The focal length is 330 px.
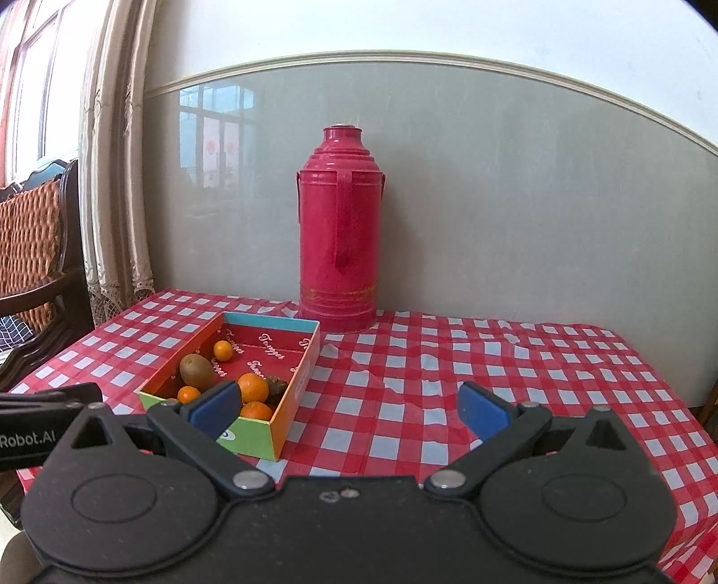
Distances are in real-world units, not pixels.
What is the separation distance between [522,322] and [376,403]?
0.431 m

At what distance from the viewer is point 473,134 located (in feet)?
1.888

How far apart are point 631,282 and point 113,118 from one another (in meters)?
1.330

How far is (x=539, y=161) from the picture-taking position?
1.845 ft

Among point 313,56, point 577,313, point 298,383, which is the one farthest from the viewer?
point 577,313

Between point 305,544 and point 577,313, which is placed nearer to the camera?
point 305,544

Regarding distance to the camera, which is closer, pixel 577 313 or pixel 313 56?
pixel 313 56

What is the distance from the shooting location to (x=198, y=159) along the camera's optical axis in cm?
69.8

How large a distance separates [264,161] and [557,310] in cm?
73.7

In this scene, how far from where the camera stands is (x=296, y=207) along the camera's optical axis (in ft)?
2.286

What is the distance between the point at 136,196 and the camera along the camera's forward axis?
2.245 feet

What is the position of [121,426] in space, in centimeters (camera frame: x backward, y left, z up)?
(-6.6, 5.9, -3.1)

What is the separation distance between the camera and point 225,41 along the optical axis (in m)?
0.587

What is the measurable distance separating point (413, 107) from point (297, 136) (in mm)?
251

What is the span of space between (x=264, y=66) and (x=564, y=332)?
35.04 inches

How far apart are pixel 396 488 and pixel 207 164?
0.824 metres

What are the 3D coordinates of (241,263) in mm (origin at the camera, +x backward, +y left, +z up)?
(-766, 263, 100)

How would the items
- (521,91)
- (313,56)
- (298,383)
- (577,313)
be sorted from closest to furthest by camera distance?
(298,383) → (521,91) → (313,56) → (577,313)

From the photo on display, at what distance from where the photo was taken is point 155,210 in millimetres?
764

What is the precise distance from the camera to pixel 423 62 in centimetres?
53.9

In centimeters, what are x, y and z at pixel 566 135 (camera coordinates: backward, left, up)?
(-52.6, -45.2, 35.6)

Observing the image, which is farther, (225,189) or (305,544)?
(225,189)

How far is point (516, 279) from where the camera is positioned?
25.84 inches
